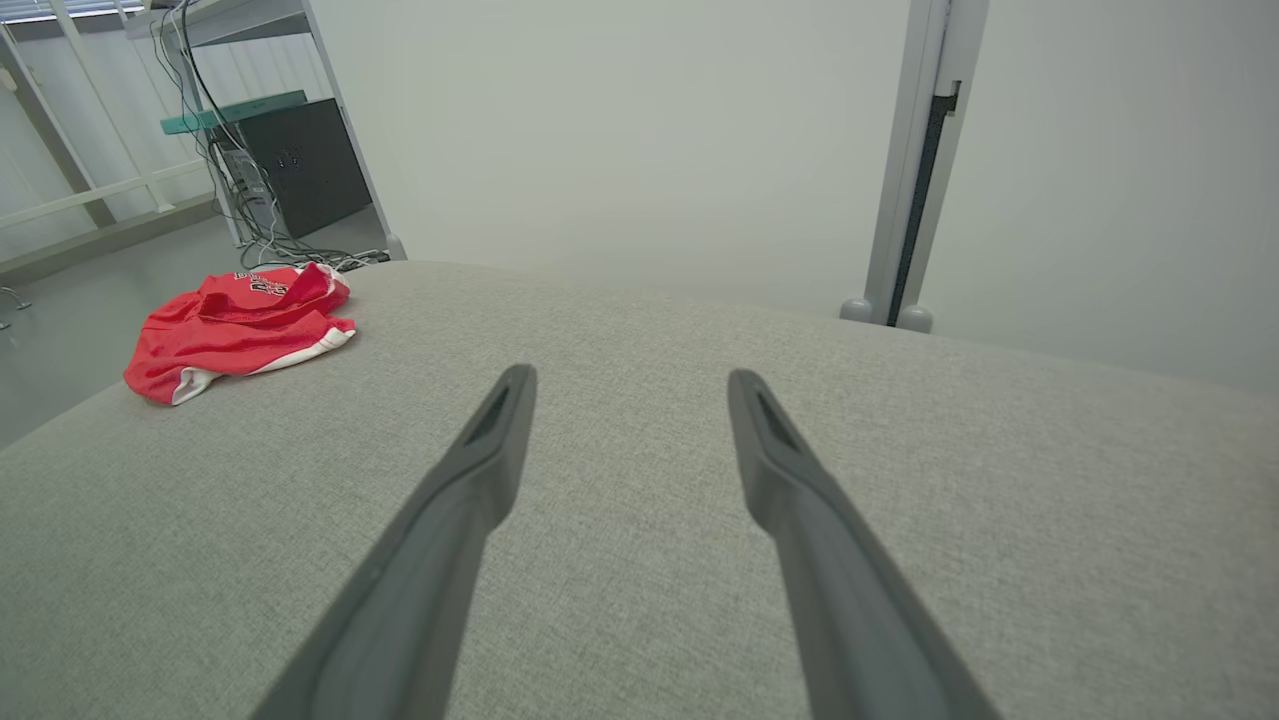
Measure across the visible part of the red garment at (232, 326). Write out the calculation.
True size ≈ 20.0 cm
Opposite edges: (130, 362), (347, 287)
Size in pixels = √((347 - 130)² + (362 - 287)²) = 230 px
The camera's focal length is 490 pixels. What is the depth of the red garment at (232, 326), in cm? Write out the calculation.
Depth = focal length × true size / size in pixels = 490 × 20.0 / 230 = 42.6 cm
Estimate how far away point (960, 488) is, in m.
0.227
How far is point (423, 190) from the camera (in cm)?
95.6
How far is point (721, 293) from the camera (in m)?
0.730
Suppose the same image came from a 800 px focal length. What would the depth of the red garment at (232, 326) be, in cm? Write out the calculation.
Depth = focal length × true size / size in pixels = 800 × 20.0 / 230 = 69.6 cm
